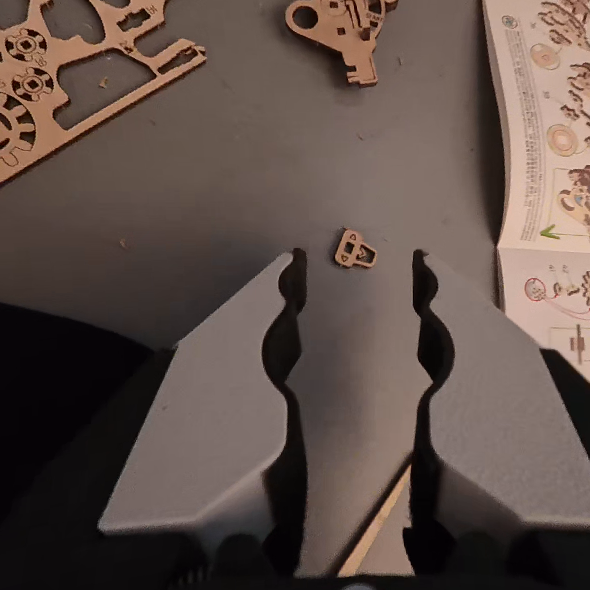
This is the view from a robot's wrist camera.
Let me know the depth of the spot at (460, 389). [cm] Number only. 8.0
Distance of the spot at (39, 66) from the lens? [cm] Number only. 17.8
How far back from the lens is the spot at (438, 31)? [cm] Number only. 20.0
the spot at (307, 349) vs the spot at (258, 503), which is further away spot at (307, 349)
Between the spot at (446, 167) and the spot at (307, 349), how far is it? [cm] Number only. 9.8
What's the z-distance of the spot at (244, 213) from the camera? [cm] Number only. 17.8
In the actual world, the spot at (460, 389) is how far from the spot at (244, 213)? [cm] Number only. 11.9
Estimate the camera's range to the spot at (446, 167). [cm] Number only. 18.9
